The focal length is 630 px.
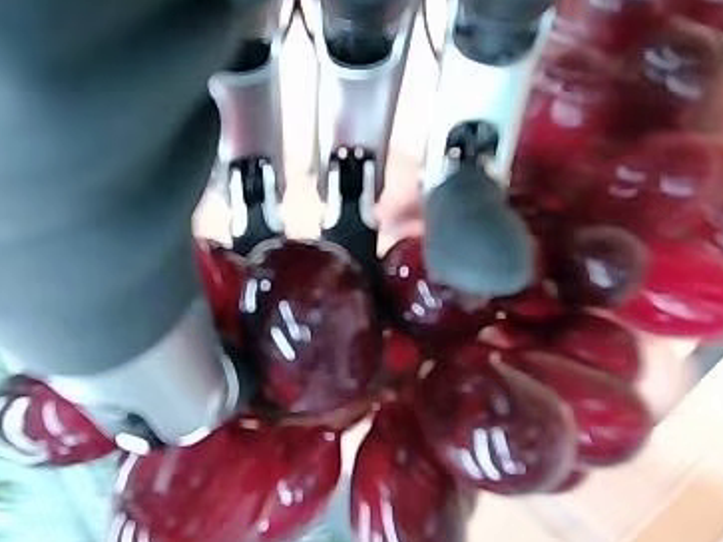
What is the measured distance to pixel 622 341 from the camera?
129 mm

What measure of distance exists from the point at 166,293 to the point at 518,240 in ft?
0.191

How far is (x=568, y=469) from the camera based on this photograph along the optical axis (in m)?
0.113

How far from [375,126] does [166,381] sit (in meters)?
0.076

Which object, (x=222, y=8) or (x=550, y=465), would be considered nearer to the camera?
(x=222, y=8)

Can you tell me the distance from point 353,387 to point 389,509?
24 millimetres

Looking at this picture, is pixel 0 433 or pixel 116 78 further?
pixel 0 433

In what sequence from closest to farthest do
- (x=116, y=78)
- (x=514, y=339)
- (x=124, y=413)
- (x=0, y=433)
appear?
(x=116, y=78), (x=124, y=413), (x=0, y=433), (x=514, y=339)

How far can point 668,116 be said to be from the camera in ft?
0.481

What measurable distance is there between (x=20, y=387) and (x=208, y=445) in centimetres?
3.7

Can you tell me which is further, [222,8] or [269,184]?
[269,184]

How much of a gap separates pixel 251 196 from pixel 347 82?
0.030 meters

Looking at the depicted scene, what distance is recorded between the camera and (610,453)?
123 millimetres

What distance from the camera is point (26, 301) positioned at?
5.9 cm

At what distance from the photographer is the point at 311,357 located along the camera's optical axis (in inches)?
4.24

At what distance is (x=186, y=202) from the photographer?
65mm

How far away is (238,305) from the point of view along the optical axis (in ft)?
0.357

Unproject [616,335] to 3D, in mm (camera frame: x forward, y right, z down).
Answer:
(128, 48, 13)

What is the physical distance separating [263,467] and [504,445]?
43mm

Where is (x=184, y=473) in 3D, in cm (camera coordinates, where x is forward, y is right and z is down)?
(10.1, -3.0, 3.5)

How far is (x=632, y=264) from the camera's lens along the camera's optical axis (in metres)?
0.125

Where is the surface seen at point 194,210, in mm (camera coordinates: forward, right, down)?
(68, -18, -7)

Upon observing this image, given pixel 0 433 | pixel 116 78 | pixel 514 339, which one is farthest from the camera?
pixel 514 339
